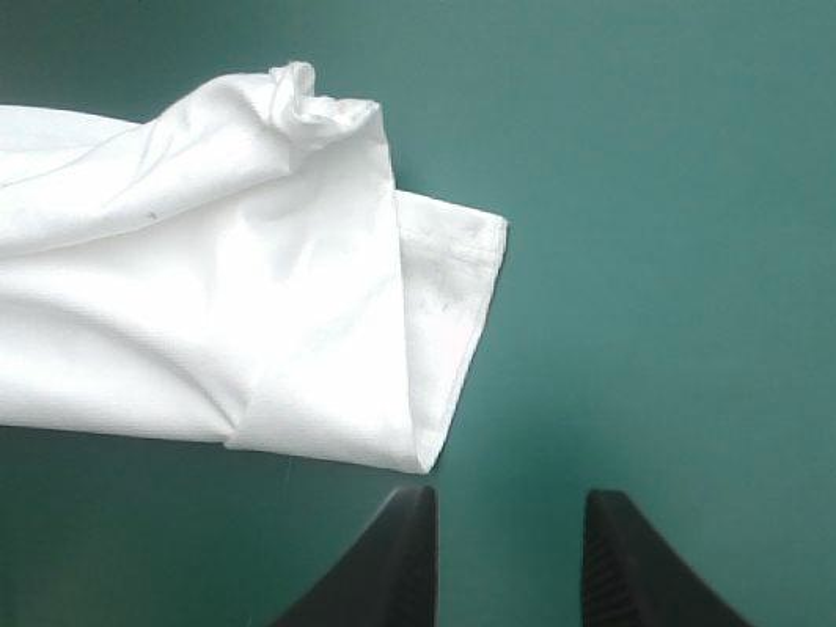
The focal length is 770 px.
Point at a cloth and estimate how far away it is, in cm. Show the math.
Pixel: (222, 275)
Edge pixels: (221, 441), (264, 74)
Apparent span = √((264 - 221)² + (441 - 74)²) = 370 px
True span ≈ 14.8 cm
Depth = focal length · true span / apparent span = 770 · 14.8 / 370 = 30.8 cm
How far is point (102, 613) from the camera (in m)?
0.327
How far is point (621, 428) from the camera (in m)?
0.324
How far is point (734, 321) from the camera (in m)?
0.327
